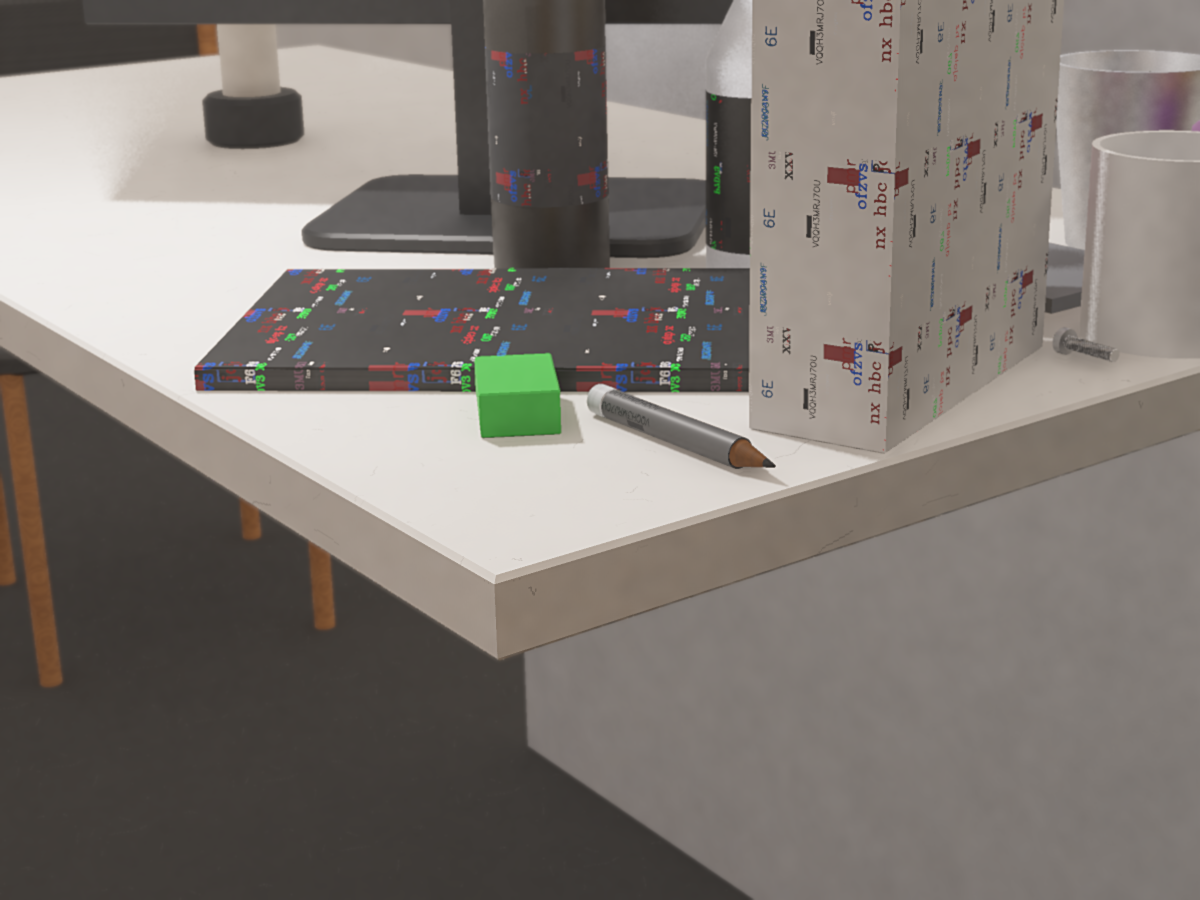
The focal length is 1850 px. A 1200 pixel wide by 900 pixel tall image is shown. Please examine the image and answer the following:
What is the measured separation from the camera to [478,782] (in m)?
2.201

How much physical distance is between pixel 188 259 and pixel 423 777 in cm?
131.2

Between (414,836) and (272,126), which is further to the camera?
(414,836)

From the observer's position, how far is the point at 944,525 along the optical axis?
1602 mm

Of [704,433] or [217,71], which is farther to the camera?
[217,71]

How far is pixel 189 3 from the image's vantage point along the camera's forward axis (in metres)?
1.060

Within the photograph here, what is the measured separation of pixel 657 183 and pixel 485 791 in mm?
1214

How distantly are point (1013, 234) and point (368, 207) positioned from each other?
17.21 inches

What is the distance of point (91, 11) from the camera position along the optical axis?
1.072 meters

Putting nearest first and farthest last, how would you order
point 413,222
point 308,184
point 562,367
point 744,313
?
point 562,367
point 744,313
point 413,222
point 308,184

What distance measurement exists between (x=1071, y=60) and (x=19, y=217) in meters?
0.615

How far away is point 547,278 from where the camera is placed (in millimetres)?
904

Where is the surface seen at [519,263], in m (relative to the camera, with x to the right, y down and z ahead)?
(-0.040, -0.094, 0.931)

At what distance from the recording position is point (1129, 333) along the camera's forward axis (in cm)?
79.7

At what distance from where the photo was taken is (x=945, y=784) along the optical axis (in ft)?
5.488

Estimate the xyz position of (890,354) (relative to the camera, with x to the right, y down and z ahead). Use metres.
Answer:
(0.106, -0.035, 0.674)

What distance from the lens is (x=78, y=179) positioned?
3.999ft
